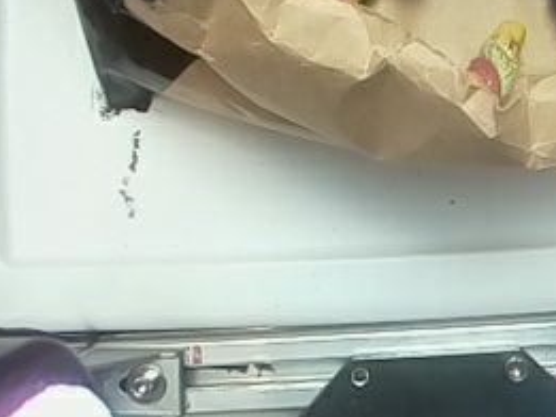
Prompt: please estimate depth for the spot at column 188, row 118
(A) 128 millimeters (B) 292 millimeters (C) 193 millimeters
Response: B

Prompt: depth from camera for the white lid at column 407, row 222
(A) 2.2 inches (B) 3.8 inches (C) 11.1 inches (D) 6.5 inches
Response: C

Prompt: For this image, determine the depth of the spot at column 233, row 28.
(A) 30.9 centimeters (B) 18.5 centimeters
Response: B

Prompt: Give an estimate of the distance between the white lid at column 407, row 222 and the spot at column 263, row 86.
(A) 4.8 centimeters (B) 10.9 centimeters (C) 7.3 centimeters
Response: B

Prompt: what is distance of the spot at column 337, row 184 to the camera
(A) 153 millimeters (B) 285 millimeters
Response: B

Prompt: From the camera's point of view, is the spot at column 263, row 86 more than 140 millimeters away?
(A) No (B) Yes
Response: B

